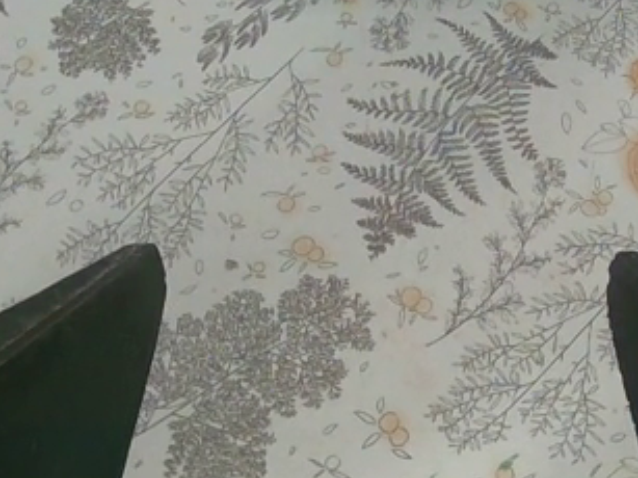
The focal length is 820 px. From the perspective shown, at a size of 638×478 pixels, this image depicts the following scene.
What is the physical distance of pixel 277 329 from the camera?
0.406 metres

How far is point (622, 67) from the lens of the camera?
0.439m

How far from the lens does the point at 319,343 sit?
403 millimetres

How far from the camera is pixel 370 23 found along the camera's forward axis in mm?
453

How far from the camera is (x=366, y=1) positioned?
45.8 cm

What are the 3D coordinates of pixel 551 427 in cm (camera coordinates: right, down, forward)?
(11.1, 8.9, 38.6)

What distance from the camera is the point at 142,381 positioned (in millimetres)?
144

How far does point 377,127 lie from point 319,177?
0.138ft

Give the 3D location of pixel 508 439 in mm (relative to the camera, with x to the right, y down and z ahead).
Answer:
(89, 94, 386)

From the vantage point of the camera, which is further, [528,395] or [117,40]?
[117,40]

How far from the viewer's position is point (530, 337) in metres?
0.399

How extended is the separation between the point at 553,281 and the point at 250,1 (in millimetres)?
229

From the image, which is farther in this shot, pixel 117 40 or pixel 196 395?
pixel 117 40

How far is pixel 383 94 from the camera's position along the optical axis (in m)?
0.440

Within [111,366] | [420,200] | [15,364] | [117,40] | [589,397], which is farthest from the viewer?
[117,40]

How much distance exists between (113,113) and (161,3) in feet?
0.235

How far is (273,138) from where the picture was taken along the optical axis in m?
0.435

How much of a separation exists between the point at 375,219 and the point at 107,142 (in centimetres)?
14.8

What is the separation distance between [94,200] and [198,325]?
0.284 feet

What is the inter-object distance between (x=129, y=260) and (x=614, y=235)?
330 millimetres

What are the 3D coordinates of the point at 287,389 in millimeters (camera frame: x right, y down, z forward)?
(-14, 71, 398)

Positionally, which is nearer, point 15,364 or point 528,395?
point 15,364

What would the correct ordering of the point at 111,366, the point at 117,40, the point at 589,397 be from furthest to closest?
the point at 117,40
the point at 589,397
the point at 111,366
